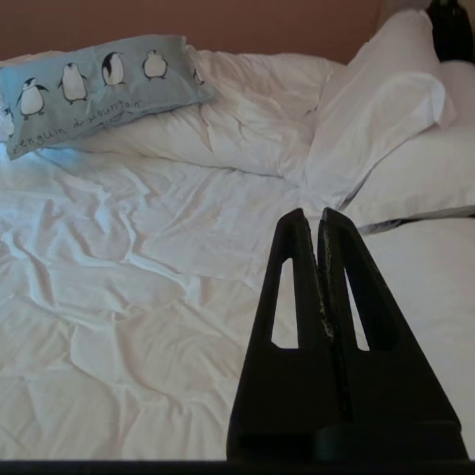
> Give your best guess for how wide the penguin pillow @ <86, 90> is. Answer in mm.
233 mm
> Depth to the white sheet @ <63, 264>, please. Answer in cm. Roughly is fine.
88 cm
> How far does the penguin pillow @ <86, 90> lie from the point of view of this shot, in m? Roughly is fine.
1.15 m
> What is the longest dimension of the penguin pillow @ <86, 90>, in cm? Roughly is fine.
53 cm
